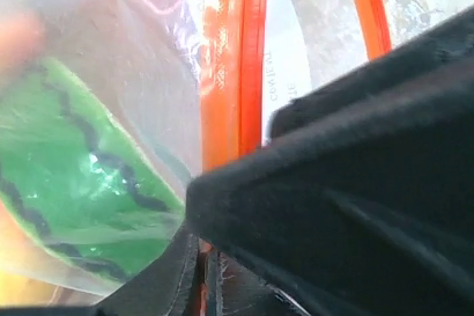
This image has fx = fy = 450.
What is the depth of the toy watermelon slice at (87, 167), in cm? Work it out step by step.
Physical span ≈ 6.5 cm
Opposite edges: (22, 227), (126, 133)
Span in pixels = √((126 - 22)² + (227 - 133)²) = 140 px
Depth = focal length · physical span / span in pixels = 450 · 6.5 / 140 = 20.9 cm
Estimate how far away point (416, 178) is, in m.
0.062
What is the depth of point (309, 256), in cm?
7.8
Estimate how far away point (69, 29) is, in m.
0.304
